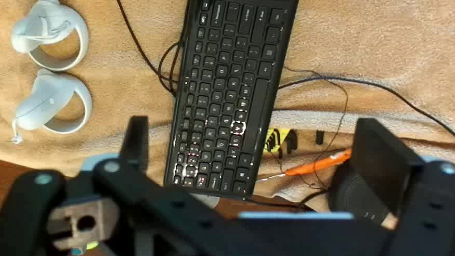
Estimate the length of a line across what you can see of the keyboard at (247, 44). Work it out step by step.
Actual span ≈ 13.7 cm
Endpoints: (184, 35), (285, 51)
Span in the image = √((285 − 184)² + (51 − 35)²) = 102 px
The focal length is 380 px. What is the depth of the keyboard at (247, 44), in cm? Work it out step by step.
Depth = focal length × actual span / span in the image = 380 × 13.7 / 102 = 51.0 cm
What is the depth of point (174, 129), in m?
0.554
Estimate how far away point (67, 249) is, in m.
0.113
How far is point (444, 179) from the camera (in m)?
0.110
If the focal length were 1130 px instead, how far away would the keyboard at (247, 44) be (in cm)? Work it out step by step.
Depth = focal length × actual span / span in the image = 1130 × 13.7 / 102 = 151.8 cm
